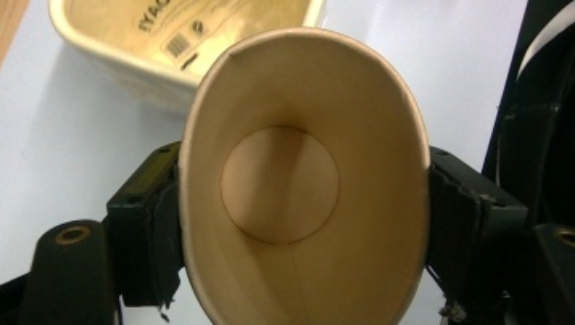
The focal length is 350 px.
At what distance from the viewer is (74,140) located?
335 mm

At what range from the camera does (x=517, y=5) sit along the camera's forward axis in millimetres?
400

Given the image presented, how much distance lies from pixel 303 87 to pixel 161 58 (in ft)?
0.815

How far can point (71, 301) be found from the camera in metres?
0.050

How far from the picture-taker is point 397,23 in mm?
382

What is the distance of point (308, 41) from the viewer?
83 millimetres

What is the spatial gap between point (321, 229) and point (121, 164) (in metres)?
0.260

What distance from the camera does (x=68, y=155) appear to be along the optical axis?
1.092ft

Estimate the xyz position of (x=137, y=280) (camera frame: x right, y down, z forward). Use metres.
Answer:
(-0.030, 0.024, 0.068)

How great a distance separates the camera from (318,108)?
0.126m

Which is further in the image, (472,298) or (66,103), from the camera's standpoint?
(66,103)

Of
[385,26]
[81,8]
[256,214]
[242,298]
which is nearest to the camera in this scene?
[242,298]

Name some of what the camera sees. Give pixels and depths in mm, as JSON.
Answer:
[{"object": "tub", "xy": [165, 10], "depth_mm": 305}, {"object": "cup", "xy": [303, 195], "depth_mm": 158}]

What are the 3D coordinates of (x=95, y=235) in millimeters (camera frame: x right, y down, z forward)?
(-37, 14, 64)

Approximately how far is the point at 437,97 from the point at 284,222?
0.955 ft

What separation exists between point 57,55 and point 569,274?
416 mm

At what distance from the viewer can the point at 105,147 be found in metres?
0.337

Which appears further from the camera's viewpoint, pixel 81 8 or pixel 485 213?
pixel 81 8
